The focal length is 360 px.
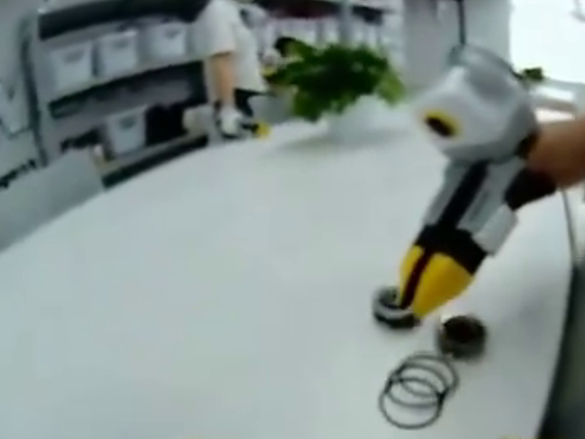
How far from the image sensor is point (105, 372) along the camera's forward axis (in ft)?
0.959

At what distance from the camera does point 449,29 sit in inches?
161.46

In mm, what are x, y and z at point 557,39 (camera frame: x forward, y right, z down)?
(3260, 3228, -2566)

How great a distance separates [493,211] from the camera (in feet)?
0.671

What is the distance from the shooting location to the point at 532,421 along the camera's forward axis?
0.166 m

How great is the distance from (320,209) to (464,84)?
0.355m

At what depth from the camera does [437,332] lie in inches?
9.74

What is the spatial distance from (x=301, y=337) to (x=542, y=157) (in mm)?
246

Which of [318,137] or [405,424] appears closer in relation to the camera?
[405,424]

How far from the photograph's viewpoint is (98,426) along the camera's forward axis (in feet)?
0.760

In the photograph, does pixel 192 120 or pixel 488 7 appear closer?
pixel 192 120

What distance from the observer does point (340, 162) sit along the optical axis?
0.786 m

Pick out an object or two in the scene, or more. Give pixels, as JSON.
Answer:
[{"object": "rings", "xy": [417, 386]}]

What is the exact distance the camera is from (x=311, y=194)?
2.027ft

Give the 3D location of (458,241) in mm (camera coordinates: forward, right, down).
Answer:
(221, 110, 12)

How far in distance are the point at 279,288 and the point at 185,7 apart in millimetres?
2818

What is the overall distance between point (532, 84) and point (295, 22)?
8.313 feet
